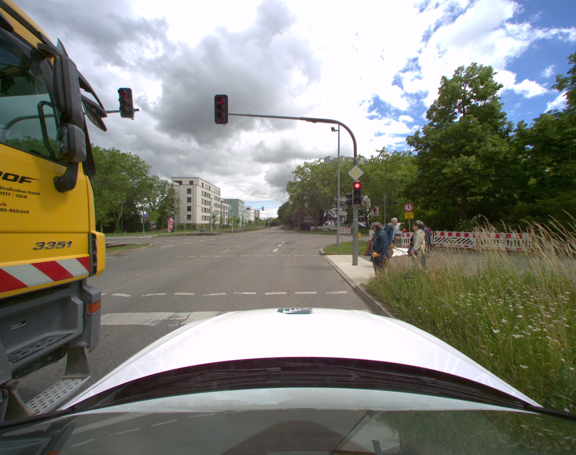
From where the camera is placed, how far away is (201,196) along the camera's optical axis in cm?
7597

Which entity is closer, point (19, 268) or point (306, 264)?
point (19, 268)

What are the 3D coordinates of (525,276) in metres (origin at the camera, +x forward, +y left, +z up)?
(3.04, -3.29, -0.70)

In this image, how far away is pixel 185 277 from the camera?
6608mm

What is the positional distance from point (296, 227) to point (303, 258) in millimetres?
54813

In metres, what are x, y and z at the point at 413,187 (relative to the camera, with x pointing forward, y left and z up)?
(15.73, -8.85, 2.80)

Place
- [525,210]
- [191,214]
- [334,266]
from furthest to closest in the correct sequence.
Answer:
1. [191,214]
2. [525,210]
3. [334,266]

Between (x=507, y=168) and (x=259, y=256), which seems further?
(x=507, y=168)

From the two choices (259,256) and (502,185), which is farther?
(502,185)

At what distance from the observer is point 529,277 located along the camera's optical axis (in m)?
3.36

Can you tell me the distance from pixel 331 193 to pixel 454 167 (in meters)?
35.2

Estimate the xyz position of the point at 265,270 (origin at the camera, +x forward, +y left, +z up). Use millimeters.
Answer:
(7491, 941, -1530)

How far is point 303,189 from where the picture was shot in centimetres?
4260

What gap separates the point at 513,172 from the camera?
12.2m

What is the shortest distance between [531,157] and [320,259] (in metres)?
12.4

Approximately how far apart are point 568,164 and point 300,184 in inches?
1493

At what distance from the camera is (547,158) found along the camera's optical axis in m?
10.7

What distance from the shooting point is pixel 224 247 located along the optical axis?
15.5 meters

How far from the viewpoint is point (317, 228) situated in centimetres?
4652

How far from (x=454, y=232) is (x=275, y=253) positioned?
11.1m

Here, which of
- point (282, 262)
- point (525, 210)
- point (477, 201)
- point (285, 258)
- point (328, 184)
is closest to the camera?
point (282, 262)

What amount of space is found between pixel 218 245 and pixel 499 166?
19245 mm

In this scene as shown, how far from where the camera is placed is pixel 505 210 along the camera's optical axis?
1438cm
